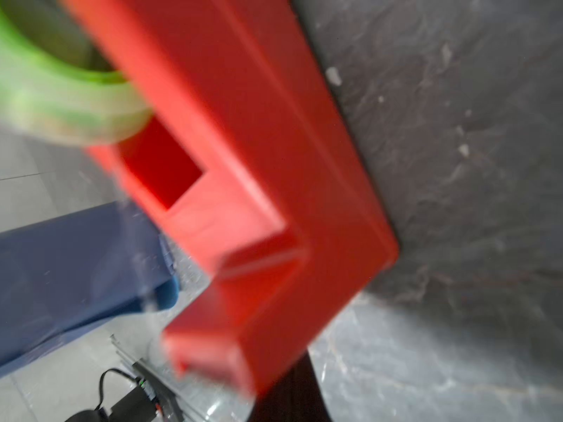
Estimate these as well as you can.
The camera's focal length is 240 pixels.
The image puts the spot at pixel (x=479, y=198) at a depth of 6.9 cm.
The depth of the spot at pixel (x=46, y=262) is 17.6 cm.
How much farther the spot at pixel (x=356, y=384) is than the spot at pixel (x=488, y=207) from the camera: 5.7 cm.
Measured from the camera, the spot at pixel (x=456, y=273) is 7.9 cm away.
